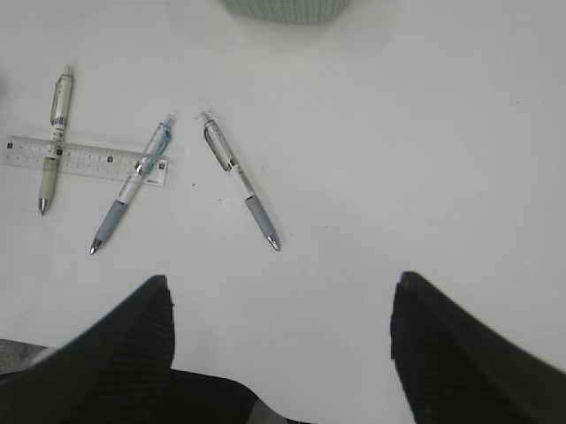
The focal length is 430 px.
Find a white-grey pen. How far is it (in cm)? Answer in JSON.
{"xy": [240, 179], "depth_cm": 40.2}
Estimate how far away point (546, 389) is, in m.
0.067
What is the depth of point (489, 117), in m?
0.395
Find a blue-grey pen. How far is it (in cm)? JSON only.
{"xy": [131, 185], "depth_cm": 41.0}
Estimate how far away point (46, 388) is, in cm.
6.9
